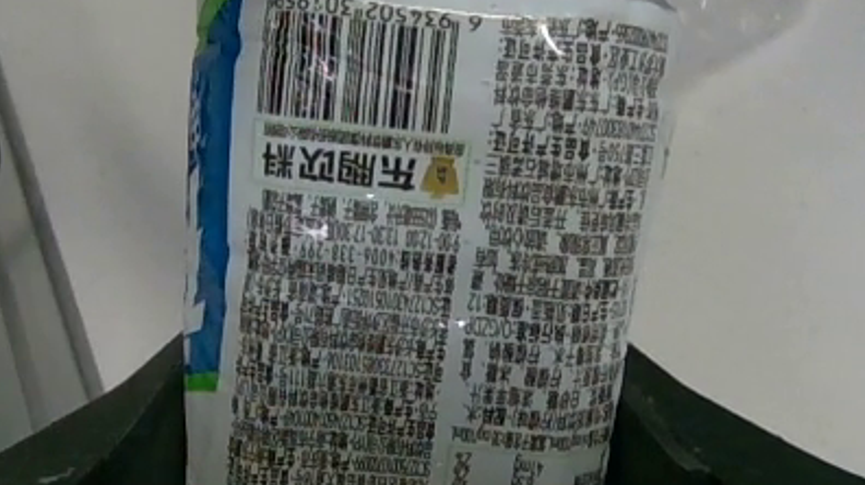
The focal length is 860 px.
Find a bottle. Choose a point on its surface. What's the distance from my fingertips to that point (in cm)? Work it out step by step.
Where the fingertips would meet: pixel (396, 344), depth: about 14.9 cm
Bottle: pixel (429, 125), depth: about 10.0 cm
Ahead = object depth - fingertip depth = 10.0 - 14.9 = -4.9 cm
Right of the fingertips: about 0.4 cm
Down from the fingertips: about -3.3 cm
Total distance = sqrt(ahead^2 + right^2 + down^2) = sqrt((-4.9)^2 + 0.4^2 + (-3.3)^2) = 5.9 cm
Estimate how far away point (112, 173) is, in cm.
48.2
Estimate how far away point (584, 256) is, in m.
0.10
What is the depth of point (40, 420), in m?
0.40
